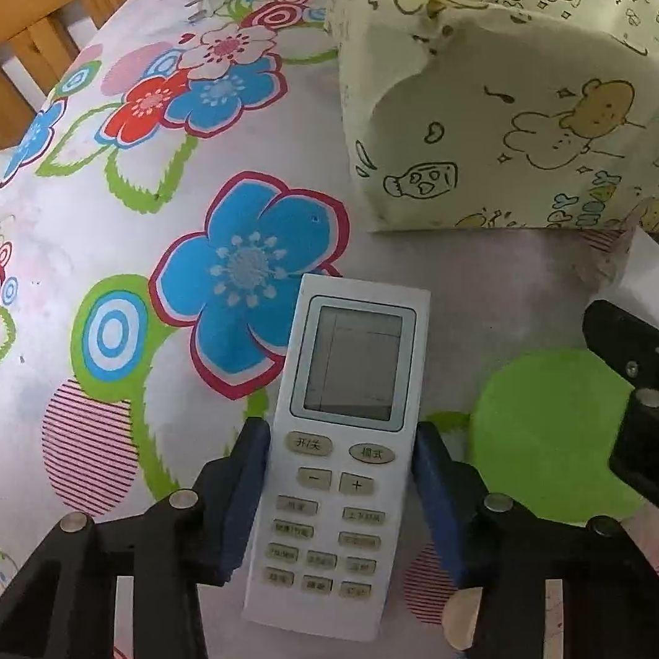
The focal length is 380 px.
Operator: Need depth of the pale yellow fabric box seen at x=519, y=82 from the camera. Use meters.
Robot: I'd say 0.067 m.
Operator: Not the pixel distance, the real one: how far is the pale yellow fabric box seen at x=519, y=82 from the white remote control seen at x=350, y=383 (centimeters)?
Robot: The distance is about 9.6 cm.
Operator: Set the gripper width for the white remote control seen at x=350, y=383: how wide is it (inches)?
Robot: I'd say 1.7 in.
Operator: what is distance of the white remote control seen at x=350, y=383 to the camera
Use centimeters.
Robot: Looks like 11.5 cm.
